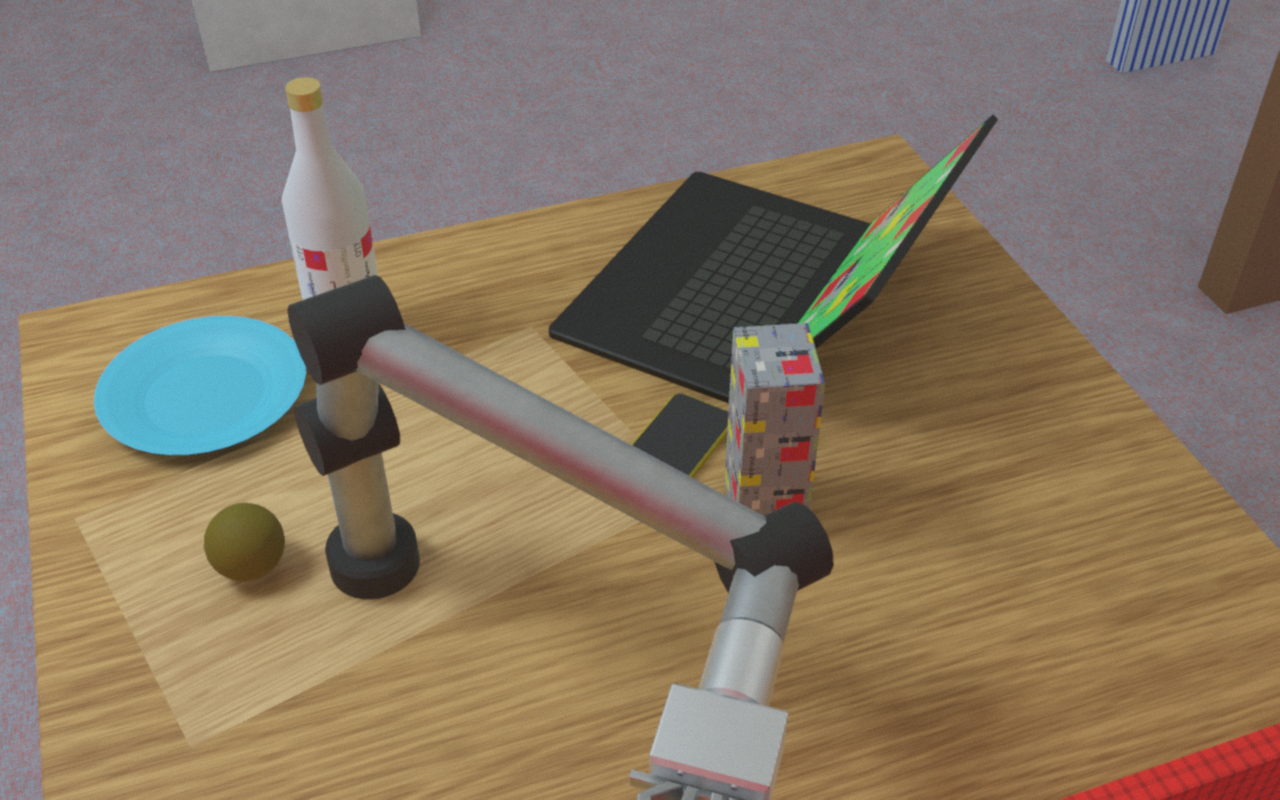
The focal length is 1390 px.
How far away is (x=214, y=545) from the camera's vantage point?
3.800 ft

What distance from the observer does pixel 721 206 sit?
1585 millimetres

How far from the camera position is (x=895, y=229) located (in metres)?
1.350

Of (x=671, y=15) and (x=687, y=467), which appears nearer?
(x=687, y=467)

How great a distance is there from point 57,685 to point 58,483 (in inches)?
9.21

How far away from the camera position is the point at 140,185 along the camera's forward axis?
3159 millimetres

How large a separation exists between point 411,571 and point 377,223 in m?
1.975

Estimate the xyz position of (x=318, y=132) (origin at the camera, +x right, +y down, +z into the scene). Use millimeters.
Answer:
(-286, -238, 1238)

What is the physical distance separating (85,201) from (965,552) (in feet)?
8.191

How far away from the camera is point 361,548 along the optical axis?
1159 millimetres

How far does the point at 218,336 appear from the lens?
1.418 meters

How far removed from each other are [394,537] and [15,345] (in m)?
1.893

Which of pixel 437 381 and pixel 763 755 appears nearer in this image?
pixel 763 755

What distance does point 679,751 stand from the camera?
2.835 feet

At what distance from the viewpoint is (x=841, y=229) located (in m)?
1.552

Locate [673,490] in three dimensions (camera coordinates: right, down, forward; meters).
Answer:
(0.023, 0.063, 0.967)

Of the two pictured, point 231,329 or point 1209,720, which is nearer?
point 1209,720
